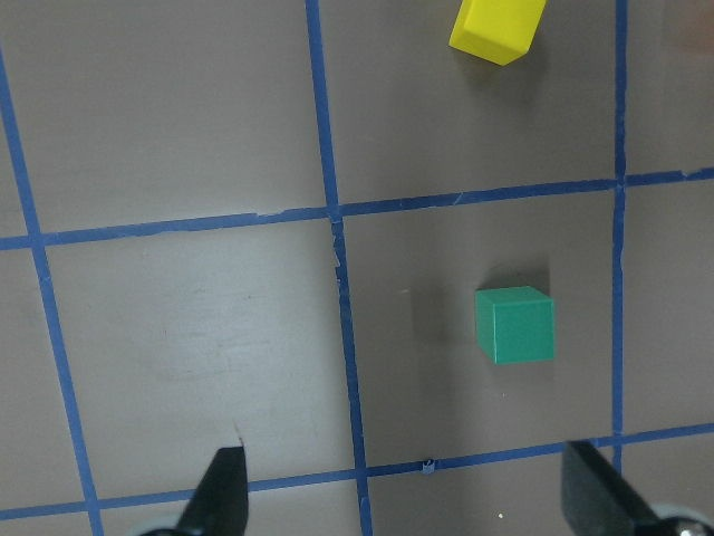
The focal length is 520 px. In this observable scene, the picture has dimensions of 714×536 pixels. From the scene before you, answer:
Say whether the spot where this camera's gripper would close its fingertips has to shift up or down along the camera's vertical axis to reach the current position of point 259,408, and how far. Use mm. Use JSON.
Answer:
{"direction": "down", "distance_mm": 63}

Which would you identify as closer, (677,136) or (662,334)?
(677,136)

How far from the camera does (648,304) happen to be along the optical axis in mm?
459

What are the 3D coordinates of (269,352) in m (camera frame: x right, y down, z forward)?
(-0.077, 0.070, 0.442)

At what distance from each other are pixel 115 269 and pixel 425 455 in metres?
0.313

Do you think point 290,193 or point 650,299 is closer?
point 290,193

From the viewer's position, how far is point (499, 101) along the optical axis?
0.416 metres

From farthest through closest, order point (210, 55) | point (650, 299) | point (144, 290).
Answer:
1. point (650, 299)
2. point (144, 290)
3. point (210, 55)

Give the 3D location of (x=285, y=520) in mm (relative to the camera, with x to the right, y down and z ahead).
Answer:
(-69, 230, 474)

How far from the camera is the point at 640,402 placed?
0.477 meters

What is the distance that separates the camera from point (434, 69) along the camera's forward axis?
0.408 metres

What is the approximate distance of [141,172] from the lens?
40.7 cm

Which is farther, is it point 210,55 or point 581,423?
point 581,423

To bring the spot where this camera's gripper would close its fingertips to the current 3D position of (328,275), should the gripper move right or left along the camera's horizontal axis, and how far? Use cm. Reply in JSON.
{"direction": "left", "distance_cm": 3.9}

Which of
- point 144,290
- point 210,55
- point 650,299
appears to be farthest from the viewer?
point 650,299

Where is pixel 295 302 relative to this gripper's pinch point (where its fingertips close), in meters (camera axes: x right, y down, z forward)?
(-0.067, -0.031, 0.275)

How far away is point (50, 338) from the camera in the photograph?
16.79 inches

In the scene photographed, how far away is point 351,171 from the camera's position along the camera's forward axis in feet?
1.372

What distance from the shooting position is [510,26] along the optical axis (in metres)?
0.358

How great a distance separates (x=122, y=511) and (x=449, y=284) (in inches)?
13.93

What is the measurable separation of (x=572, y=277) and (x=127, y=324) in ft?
1.245

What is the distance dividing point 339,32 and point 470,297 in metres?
0.238

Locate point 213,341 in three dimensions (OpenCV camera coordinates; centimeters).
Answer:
(-12.4, 6.0, 43.7)

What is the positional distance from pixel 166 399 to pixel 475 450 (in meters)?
0.279

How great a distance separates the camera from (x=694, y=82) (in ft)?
1.390

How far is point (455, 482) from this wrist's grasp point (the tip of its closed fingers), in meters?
0.356

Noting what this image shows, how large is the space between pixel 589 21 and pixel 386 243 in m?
0.238
